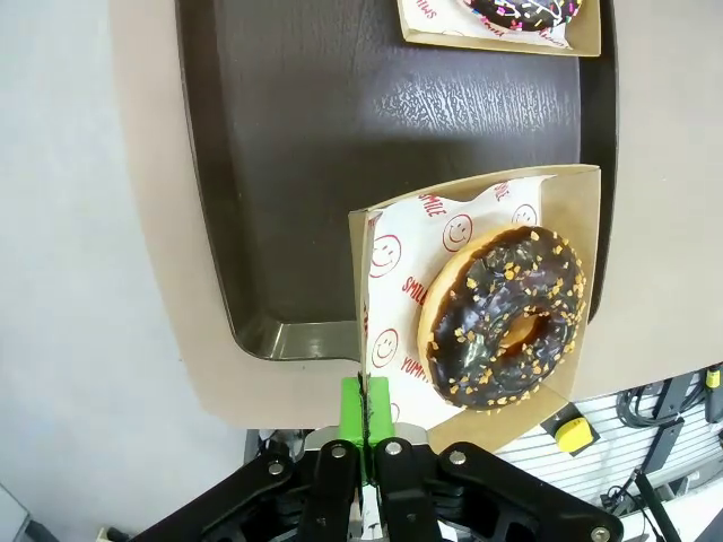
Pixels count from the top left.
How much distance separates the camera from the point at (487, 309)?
~157 mm
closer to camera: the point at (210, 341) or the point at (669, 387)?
the point at (210, 341)
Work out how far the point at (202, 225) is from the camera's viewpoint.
~290 mm
